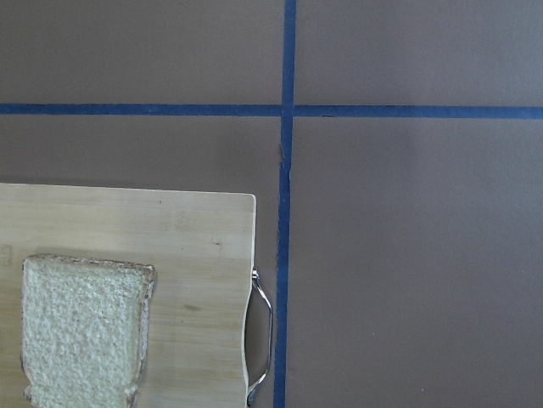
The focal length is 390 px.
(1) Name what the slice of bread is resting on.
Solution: a wooden board
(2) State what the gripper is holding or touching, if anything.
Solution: Nothing visible; no gripper is in view
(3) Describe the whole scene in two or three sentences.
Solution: A light wooden board with a metal handle on its right side lies at the lower left of a brownish-grey surface, with a slice of bread on it. Two strips of blue tape cross on the surface, one running vertically and one horizontally. The areas to the right of the vertical tape are empty.
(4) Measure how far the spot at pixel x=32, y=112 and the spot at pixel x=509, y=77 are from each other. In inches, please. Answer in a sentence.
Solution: They're about 16.9 in apart.
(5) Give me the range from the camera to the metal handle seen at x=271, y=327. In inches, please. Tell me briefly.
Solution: Roughly 13.5 in.
